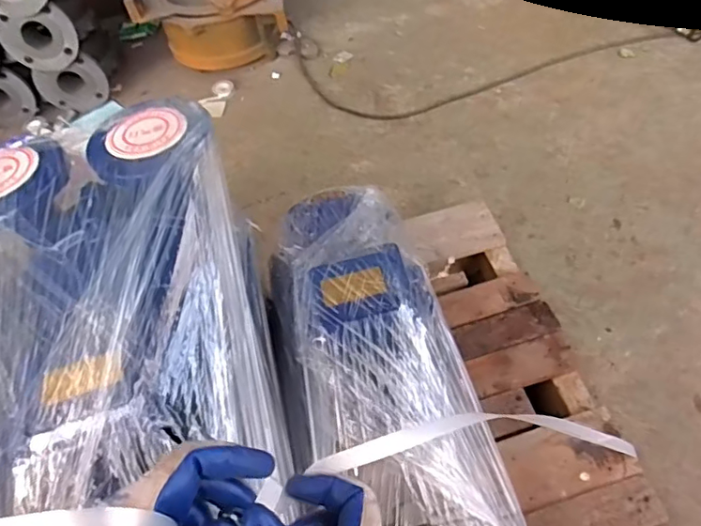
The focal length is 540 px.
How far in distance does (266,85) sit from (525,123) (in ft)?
2.423

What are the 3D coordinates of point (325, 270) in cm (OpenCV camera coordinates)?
(-2.8, 0.9, 62.1)

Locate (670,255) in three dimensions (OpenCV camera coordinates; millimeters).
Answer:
(646, -16, 1054)

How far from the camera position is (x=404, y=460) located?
50.4cm

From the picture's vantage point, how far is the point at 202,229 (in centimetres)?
61.8

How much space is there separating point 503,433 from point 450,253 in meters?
0.355

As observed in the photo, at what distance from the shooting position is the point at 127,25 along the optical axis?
6.123 ft

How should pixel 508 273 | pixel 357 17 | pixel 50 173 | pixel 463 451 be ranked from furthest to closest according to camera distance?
pixel 357 17 → pixel 508 273 → pixel 50 173 → pixel 463 451

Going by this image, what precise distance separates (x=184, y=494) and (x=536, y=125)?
49.10 inches

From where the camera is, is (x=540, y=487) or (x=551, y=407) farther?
(x=551, y=407)

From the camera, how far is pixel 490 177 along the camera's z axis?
1238 mm

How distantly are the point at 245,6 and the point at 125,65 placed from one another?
0.469 m

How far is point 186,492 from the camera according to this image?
34.3cm

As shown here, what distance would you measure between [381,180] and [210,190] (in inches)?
26.72

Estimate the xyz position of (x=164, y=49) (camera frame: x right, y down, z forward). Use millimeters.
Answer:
(-594, -686, 1773)

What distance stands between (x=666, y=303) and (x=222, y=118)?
1.176 m

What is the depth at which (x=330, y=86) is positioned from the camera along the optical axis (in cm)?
154.0

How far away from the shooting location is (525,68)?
4.966 feet

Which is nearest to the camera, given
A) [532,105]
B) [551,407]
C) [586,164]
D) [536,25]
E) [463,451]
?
[463,451]

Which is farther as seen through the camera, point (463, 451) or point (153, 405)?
point (463, 451)

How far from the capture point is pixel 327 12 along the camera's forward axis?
71.93 inches

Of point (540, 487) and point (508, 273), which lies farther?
point (508, 273)

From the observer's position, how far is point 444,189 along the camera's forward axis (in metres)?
1.232
